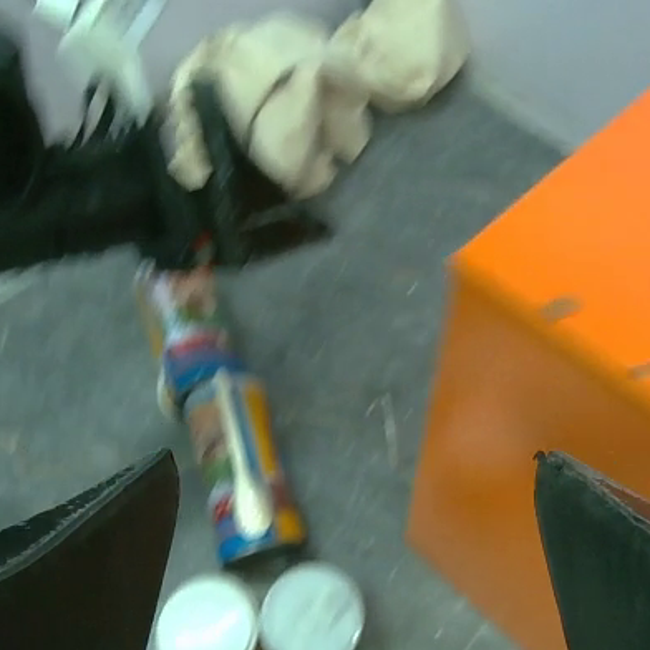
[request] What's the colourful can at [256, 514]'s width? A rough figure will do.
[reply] approximately 2 in
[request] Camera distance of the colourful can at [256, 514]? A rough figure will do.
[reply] approximately 18 in
